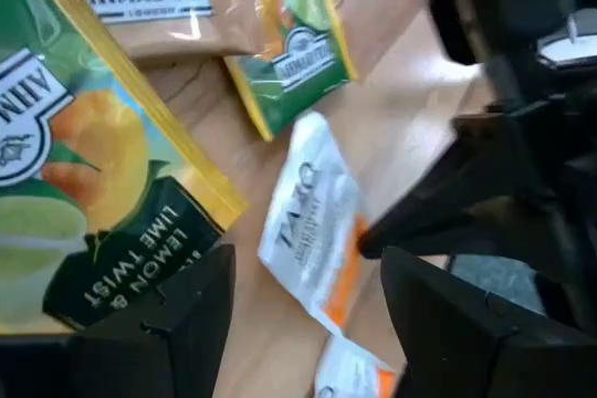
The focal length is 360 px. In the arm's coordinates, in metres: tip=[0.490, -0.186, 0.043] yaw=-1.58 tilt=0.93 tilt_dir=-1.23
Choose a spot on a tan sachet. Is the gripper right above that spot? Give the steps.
Tan sachet: at (161, 28)
Where the gripper would land: (259, 254)
Gap right in the image ≈ -0.039 m
Gap up in the image ≈ 0.064 m
Image right, in the arm's axes = (cos(yaw), sin(yaw)) = (cos(-1.58), sin(-1.58)) = (-0.009, -1.000)
Image up, in the arm's axes = (-sin(yaw), cos(yaw)) = (1.000, -0.009)
Move = gap right × image right + gap up × image up = -0.039 × (-0.009, -1.000) + 0.064 × (1.000, -0.009) = (0.064, 0.038) m
Target = tip + move = (0.490, -0.186) + (0.064, 0.038) = (0.554, -0.148) m
Distance to move = √(0.064² + 0.038²) = 0.074 m
Lined up (within 0.02 m)? 0.074 ≥ 0.02, so no
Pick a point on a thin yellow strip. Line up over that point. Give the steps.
Thin yellow strip: at (220, 213)
Where the gripper would land: (259, 254)
Gap right in the image ≈ -0.017 m
Gap up in the image ≈ 0.016 m
Image right, in the arm's axes = (cos(yaw), sin(yaw)) = (cos(-1.58), sin(-1.58)) = (-0.009, -1.000)
Image up, in the arm's axes = (-sin(yaw), cos(yaw)) = (1.000, -0.009)
Move = gap right × image right + gap up × image up = -0.017 × (-0.009, -1.000) + 0.016 × (1.000, -0.009) = (0.016, 0.017) m
Target = tip + move = (0.490, -0.186) + (0.016, 0.017) = (0.506, -0.169) m
Distance to move = √(0.016² + 0.017²) = 0.023 m
Lined up already (within 0.02 m)? 0.023 ≥ 0.02, so no
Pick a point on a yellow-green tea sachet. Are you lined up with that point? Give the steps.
Yellow-green tea sachet: at (83, 202)
Where the gripper would land: (259, 254)
Gap right in the image ≈ -0.056 m
Gap up in the image ≈ 0.021 m
Image right, in the arm's axes = (cos(yaw), sin(yaw)) = (cos(-1.58), sin(-1.58)) = (-0.009, -1.000)
Image up, in the arm's axes = (-sin(yaw), cos(yaw)) = (1.000, -0.009)
Move = gap right × image right + gap up × image up = -0.056 × (-0.009, -1.000) + 0.021 × (1.000, -0.009) = (0.022, 0.056) m
Target = tip + move = (0.490, -0.186) + (0.022, 0.056) = (0.512, -0.130) m
Distance to move = √(0.022² + 0.056²) = 0.060 m
Lined up (within 0.02 m)? 0.060 ≥ 0.02, so no
